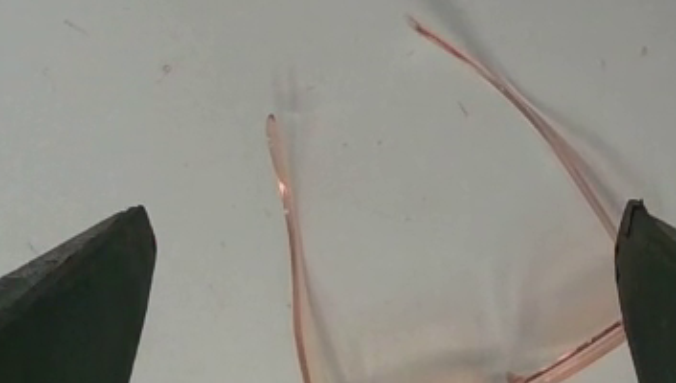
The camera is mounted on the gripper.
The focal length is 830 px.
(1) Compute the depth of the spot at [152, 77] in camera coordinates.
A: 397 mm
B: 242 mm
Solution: A
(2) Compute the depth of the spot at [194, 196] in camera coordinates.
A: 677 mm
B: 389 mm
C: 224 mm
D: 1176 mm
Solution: B
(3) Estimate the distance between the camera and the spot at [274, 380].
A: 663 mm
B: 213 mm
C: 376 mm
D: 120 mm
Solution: C
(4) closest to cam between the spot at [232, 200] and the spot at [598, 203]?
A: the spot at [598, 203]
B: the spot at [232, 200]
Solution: A
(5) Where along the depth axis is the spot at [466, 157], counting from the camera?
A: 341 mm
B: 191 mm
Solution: A
